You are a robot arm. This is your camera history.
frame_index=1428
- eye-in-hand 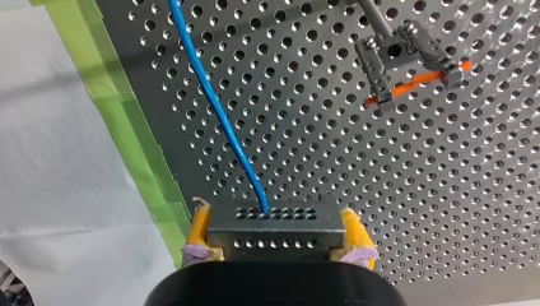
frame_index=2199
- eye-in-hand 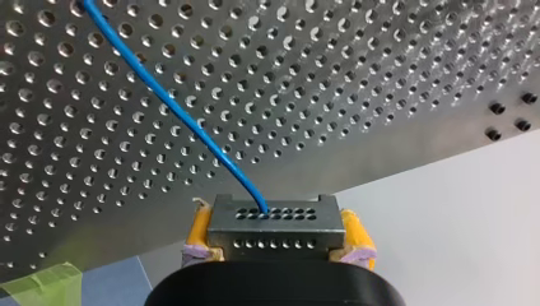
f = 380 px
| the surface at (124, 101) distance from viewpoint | 27 centimetres |
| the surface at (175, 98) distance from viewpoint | 28 centimetres |
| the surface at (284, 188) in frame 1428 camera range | 39 centimetres |
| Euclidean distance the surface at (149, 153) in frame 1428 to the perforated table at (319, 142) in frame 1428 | 16 centimetres |
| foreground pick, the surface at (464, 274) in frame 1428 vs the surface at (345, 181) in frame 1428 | The surface at (345, 181) in frame 1428 |
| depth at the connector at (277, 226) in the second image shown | 11 centimetres |
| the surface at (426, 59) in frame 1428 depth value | 16 centimetres |
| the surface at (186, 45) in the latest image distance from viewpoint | 26 centimetres |
